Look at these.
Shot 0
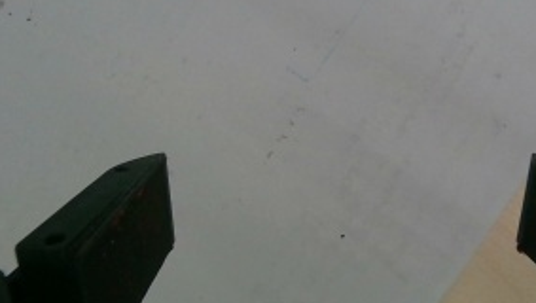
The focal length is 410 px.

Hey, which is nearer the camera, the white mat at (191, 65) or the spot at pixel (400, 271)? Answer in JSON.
{"value": "spot at pixel (400, 271)"}
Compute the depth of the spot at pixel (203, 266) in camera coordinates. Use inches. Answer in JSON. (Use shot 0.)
{"value_in": 9.0}
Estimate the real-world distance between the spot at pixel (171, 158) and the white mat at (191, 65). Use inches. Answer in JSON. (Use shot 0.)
{"value_in": 2.1}
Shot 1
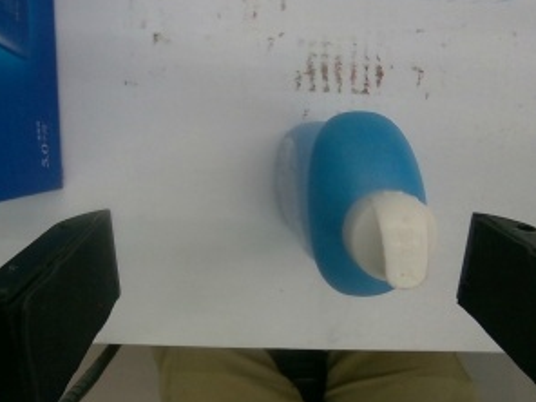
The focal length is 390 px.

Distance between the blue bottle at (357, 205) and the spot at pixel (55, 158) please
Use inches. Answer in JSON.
{"value_in": 9.8}
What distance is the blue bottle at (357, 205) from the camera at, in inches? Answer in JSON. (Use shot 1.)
{"value_in": 6.0}
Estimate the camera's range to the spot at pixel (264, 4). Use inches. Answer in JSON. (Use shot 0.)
{"value_in": 9.3}
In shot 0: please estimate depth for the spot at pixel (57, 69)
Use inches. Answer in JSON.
{"value_in": 10.1}
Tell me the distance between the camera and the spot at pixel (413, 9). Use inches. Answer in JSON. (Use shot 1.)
{"value_in": 12.6}
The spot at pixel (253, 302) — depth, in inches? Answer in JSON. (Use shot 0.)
{"value_in": 8.7}
